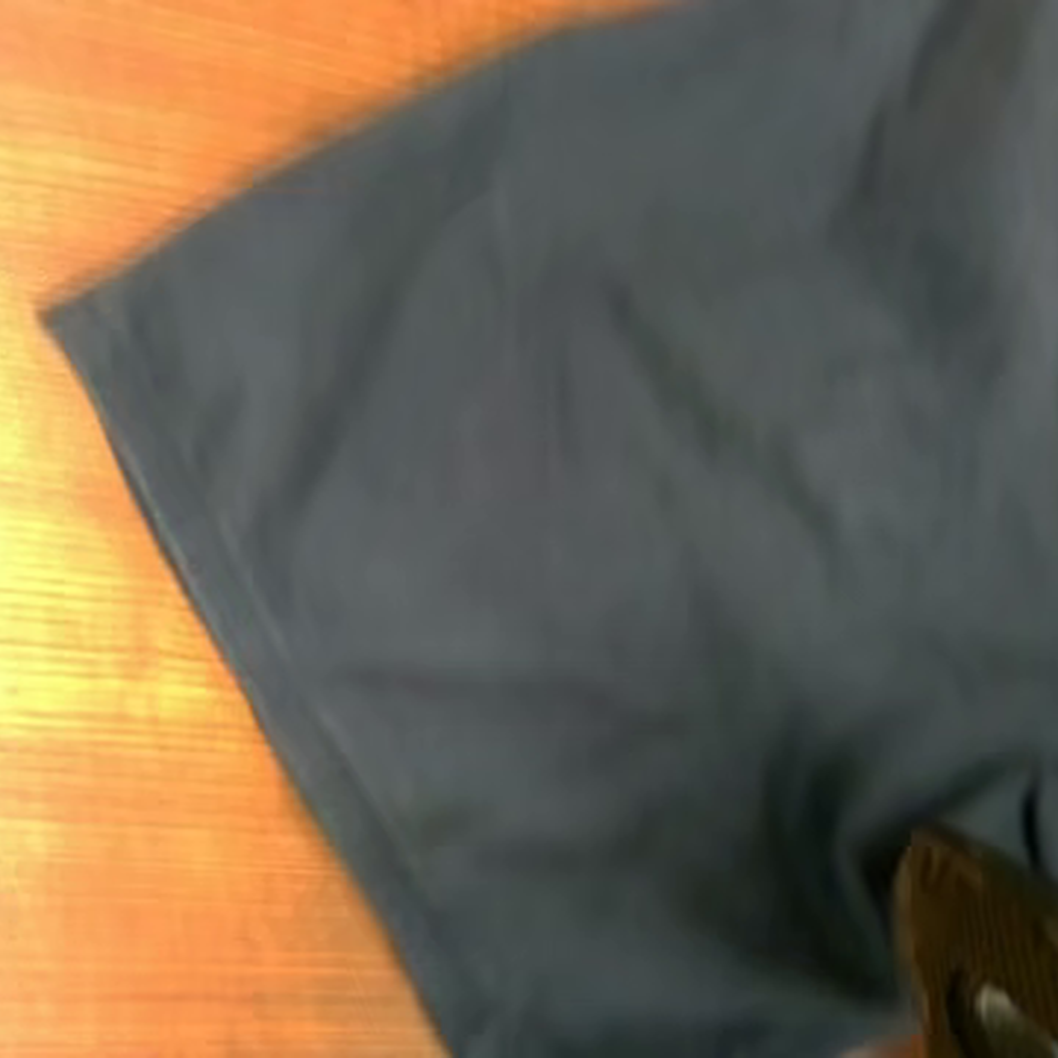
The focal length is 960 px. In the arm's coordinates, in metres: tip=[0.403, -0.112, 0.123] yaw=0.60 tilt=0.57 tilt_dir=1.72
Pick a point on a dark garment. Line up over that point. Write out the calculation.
Dark garment: at (745, 412)
Spot straight below the gripper: (283, 701)
Gap right in the picture ≈ 0.123 m
Gap up in the picture ≈ 0.076 m
Picture right, in the arm's axes = (cos(yaw), sin(yaw)) = (cos(0.60), sin(0.60)) = (0.825, 0.565)
Picture up, in the arm's axes = (-sin(yaw), cos(yaw)) = (-0.565, 0.825)
Move = gap right × picture right + gap up × picture up = 0.123 × (0.825, 0.565) + 0.076 × (-0.565, 0.825) = (0.059, 0.132) m
Target = tip + move = (0.403, -0.112) + (0.059, 0.132) = (0.462, 0.020) m
Distance to move = √(0.059² + 0.132²) = 0.145 m
Lined up before the move (within 0.02 m)? 0.145 ≥ 0.02, so no
